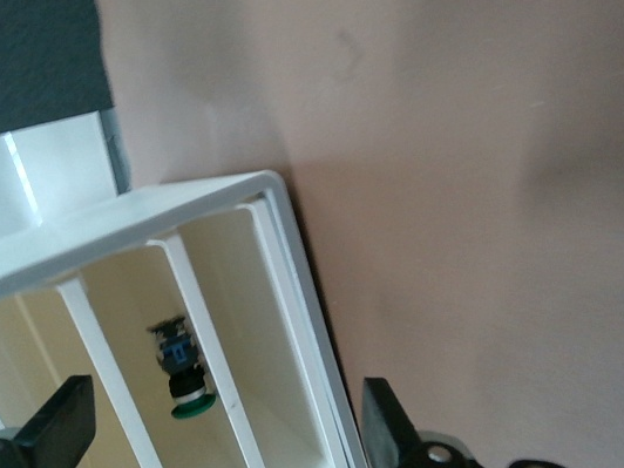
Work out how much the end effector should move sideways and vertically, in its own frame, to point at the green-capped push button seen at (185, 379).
48 mm to the left and 76 mm down

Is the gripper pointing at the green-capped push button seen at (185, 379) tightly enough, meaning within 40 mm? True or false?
false

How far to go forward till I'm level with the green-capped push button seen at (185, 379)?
about 197 mm

